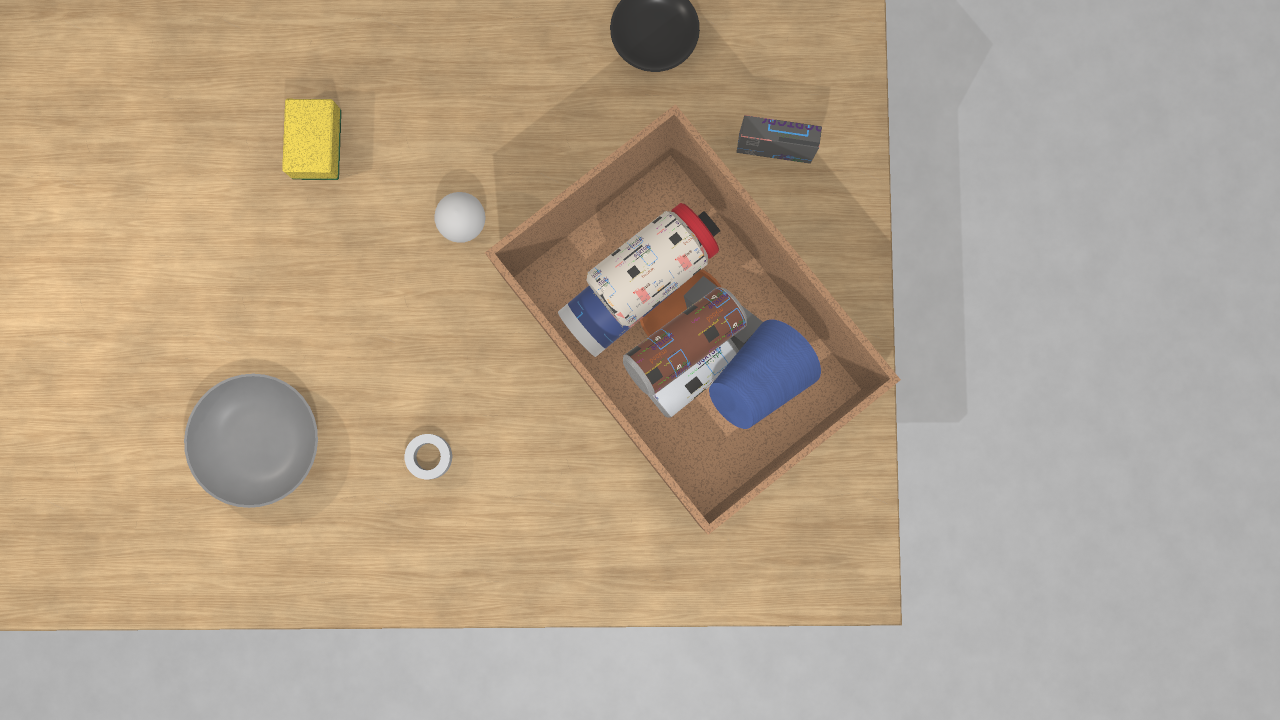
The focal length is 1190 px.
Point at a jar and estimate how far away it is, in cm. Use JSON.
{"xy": [652, 264], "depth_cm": 125.9}
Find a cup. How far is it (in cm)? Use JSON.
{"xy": [765, 374], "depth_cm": 126.0}
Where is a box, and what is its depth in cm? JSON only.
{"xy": [778, 139], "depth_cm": 137.7}
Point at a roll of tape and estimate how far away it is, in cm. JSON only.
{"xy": [413, 456], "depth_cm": 139.7}
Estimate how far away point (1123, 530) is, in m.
2.192
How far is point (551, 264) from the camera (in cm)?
143.4
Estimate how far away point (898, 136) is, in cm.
226.1
